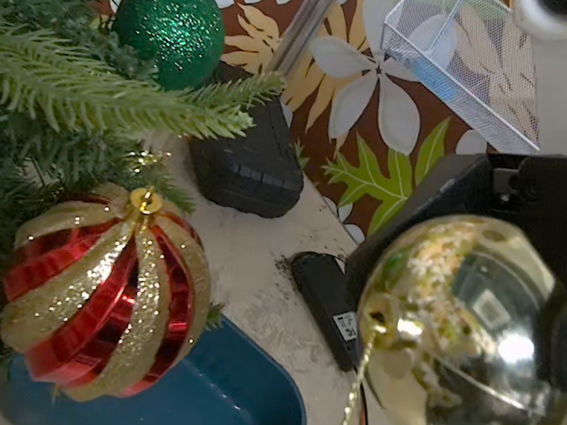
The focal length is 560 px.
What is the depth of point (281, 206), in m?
0.76
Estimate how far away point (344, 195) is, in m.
0.96
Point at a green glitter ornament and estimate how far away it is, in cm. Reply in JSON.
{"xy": [166, 19], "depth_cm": 27.9}
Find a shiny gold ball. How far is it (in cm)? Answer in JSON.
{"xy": [460, 285], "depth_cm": 12.8}
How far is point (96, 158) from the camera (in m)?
0.22
